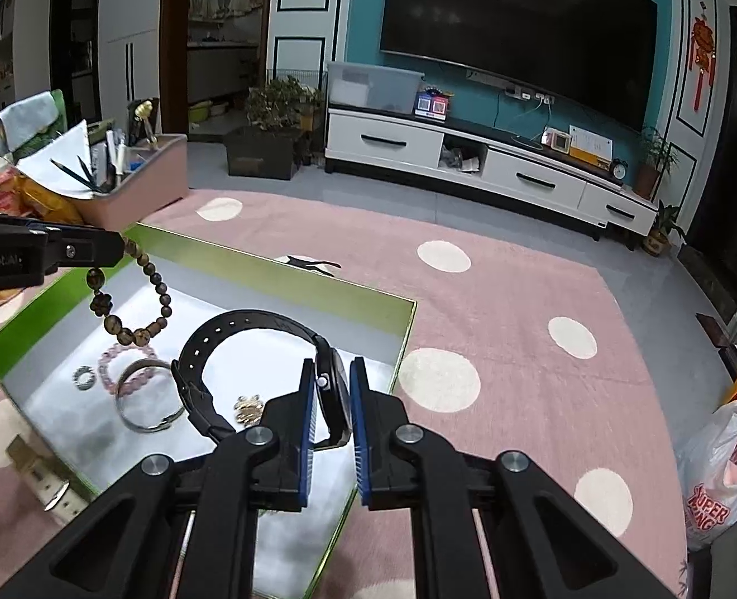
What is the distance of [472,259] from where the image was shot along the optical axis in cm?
44.4

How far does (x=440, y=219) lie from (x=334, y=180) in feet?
1.982

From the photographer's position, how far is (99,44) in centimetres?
156.9

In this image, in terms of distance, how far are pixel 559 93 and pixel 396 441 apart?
2.118m

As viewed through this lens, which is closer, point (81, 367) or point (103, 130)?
point (81, 367)

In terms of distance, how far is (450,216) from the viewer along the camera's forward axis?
5.220ft

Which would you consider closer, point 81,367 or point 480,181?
point 81,367

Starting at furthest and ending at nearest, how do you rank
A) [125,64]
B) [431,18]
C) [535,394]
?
[125,64]
[431,18]
[535,394]

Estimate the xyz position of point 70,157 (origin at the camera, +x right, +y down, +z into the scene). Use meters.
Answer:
(-0.448, -0.212, 0.339)

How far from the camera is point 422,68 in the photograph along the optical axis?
1.612 meters

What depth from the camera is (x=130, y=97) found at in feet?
6.231

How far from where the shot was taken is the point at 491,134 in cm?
158.3

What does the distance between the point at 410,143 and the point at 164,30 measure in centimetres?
199.3

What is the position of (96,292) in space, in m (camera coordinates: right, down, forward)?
(-0.143, -0.002, 0.141)

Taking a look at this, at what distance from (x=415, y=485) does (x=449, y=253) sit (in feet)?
1.333

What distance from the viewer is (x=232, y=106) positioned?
3082 mm

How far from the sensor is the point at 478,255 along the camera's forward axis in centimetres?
45.4
